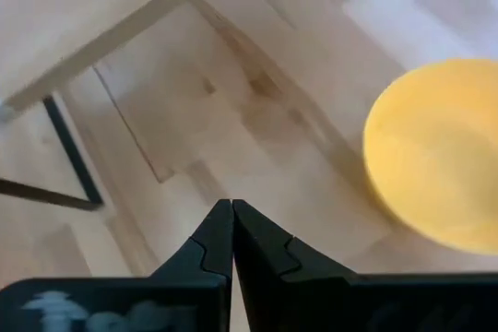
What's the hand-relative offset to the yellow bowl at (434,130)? 153 millimetres to the right, 4 millimetres up and 116 millimetres forward
